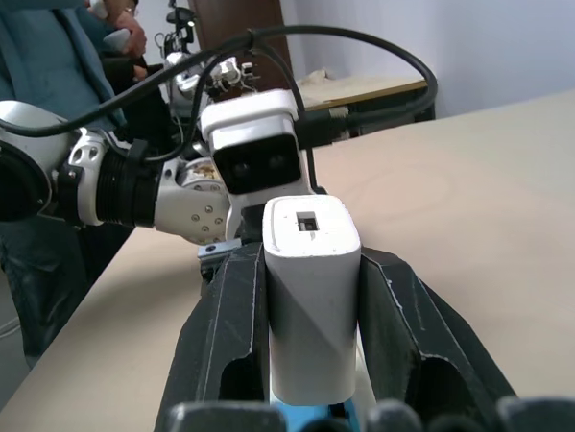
The estimated depth of the white charger @ x=309, y=277 from the camera is 8.3cm.
Measured from the camera, the closer of point x=249, y=330 and point x=342, y=306 is point x=249, y=330.
Between point x=385, y=431 and point x=280, y=182, the one lying at greater depth is point x=280, y=182.
The camera is separated from point x=223, y=296 by 7.0cm.
